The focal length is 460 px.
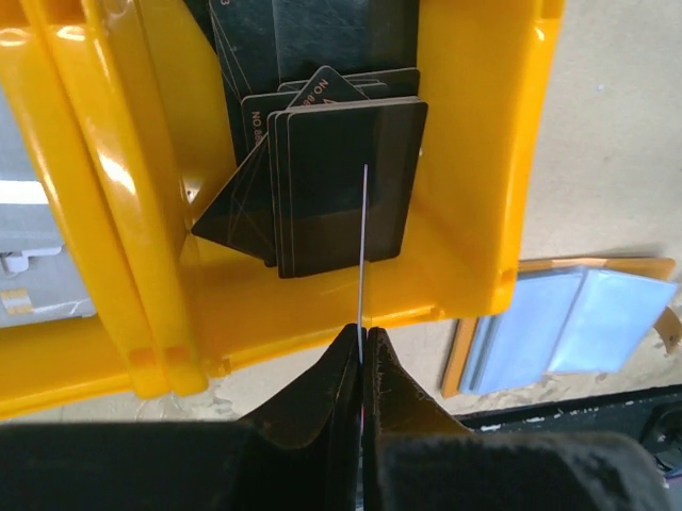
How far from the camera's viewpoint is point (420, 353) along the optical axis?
0.939 ft

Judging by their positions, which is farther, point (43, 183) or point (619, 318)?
point (619, 318)

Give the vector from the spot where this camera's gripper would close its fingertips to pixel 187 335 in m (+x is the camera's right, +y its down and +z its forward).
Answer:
(-0.052, -0.003, -0.013)

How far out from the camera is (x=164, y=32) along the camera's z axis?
0.522ft

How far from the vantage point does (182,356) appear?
0.449ft

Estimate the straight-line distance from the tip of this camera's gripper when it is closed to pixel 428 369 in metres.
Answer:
0.165

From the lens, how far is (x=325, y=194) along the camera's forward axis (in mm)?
187

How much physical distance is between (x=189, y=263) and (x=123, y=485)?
0.133m

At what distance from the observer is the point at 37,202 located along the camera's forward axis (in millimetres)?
161

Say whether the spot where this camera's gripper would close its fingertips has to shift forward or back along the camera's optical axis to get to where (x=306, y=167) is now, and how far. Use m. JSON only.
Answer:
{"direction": "forward", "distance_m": 0.028}

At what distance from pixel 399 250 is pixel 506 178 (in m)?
0.091

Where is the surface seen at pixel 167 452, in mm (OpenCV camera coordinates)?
(-12, 14, 33)

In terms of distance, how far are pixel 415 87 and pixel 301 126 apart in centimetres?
4.7

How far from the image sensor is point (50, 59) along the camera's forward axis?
3.67 inches

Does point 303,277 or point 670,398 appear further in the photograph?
point 670,398

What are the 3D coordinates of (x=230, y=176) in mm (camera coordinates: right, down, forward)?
(-44, -32, 190)

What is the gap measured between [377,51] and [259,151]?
5.7 centimetres

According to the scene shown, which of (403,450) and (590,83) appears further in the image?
(590,83)

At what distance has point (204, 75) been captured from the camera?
16.9cm

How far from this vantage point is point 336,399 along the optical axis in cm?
8.6

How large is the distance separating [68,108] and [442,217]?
0.130 metres

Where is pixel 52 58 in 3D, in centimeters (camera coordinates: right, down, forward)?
(-5.5, -3.8, 9.3)

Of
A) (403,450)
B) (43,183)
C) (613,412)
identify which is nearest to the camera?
(403,450)

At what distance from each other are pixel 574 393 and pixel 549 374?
5.2cm

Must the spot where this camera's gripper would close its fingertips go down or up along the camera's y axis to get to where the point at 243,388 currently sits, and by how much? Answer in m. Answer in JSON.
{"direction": "down", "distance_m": 0.048}

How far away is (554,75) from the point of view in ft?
0.691

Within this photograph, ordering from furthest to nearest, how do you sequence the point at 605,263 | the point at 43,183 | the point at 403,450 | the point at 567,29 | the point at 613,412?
the point at 613,412 → the point at 605,263 → the point at 567,29 → the point at 43,183 → the point at 403,450
